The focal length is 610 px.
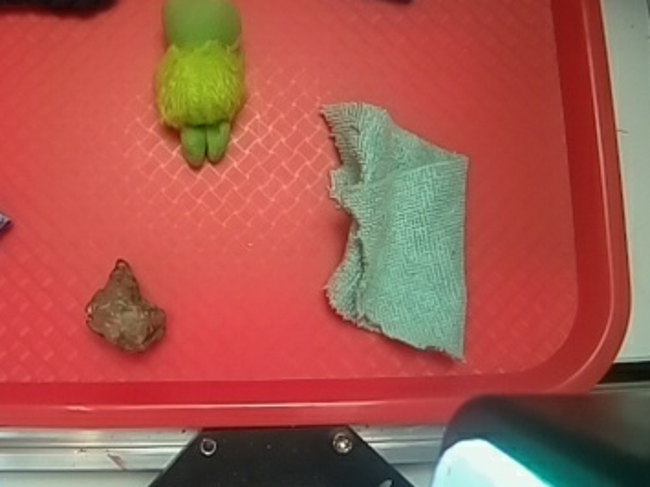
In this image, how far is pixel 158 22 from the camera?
0.295 m

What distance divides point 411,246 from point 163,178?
0.121m

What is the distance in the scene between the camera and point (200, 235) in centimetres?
28.9

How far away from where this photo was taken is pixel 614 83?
0.340 metres

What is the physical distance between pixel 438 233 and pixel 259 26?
13.5 centimetres

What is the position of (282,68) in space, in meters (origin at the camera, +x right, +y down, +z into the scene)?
(-0.020, -0.087, 0.303)

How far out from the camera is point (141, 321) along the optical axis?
0.865ft

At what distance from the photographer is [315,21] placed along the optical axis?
309 millimetres

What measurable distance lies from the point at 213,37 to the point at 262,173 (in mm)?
68

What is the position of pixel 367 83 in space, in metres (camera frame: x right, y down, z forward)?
(0.022, -0.080, 0.310)

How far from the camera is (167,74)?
271mm

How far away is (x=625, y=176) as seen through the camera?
0.336 metres

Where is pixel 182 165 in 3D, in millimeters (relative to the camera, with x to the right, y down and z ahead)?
(-68, -38, 290)

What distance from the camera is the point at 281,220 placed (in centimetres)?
29.7

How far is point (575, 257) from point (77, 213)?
0.806ft

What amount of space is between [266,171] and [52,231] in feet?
0.359

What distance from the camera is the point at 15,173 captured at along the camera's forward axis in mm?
276

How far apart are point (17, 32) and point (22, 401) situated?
0.609 feet
